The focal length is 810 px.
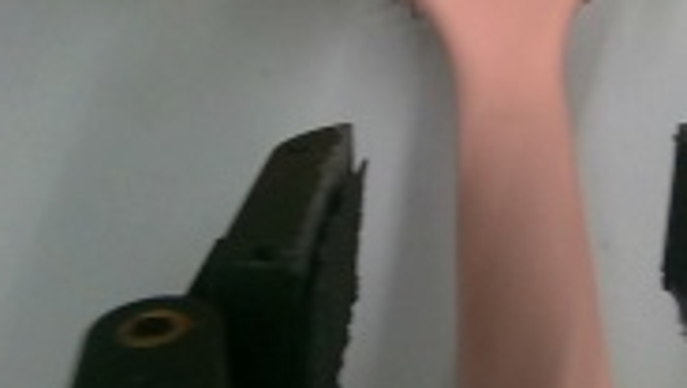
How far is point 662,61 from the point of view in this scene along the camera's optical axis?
0.548ft

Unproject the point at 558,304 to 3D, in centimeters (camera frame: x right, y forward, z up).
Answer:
(3.4, 12.7, -1.8)

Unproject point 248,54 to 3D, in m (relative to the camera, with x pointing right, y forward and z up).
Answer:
(-0.020, 0.179, 0.031)

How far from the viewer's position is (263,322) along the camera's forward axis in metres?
0.07

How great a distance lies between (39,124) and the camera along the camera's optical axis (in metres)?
0.18

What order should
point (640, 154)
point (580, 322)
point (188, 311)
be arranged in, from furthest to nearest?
point (640, 154), point (580, 322), point (188, 311)

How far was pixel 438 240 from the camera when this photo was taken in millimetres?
170

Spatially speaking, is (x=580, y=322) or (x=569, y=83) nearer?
(x=580, y=322)

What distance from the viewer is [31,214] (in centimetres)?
18.2

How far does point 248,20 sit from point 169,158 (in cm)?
3.4

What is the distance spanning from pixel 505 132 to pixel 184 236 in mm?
74

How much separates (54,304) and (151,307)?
4.51 inches

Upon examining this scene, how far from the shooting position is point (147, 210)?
0.587 ft

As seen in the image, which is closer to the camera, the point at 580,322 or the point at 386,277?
the point at 580,322

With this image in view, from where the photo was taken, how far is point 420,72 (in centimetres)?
17.4

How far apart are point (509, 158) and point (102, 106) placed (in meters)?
0.09

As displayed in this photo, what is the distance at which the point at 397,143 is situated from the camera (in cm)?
17.3
